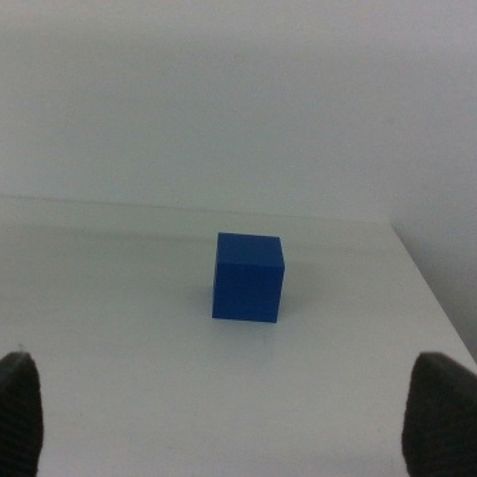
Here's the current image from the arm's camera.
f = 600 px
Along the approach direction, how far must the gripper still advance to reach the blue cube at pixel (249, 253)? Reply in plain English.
Still 320 mm.
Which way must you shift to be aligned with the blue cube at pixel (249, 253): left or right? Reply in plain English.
It's right for the blue cube at pixel (249, 253).
